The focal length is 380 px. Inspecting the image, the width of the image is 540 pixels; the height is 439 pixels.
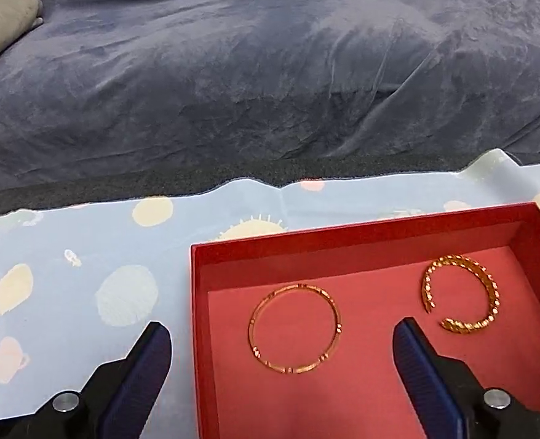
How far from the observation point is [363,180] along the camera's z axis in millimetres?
313

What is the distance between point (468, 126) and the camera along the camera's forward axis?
0.777 m

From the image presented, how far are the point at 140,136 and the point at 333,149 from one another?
15.77 inches

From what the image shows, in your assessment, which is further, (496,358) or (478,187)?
(478,187)

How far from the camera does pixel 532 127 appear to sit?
0.780m

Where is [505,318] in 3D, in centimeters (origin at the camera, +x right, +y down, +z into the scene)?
(16.3, 6.9, 22.0)

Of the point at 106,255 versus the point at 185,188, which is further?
the point at 185,188

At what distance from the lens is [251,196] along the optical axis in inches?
11.62

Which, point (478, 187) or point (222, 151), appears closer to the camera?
point (478, 187)

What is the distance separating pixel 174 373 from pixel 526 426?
193mm

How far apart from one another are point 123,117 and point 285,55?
33.0 cm

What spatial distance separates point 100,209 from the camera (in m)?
0.301

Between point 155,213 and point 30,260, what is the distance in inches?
4.52

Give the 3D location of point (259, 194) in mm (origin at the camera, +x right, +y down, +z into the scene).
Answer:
(-8, -19, 296)

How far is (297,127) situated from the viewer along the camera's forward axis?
738mm

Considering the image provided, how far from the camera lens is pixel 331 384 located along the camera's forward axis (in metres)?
0.201

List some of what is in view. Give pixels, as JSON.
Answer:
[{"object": "thin plain gold bangle", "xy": [294, 329]}]

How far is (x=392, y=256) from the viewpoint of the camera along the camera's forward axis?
0.244 meters
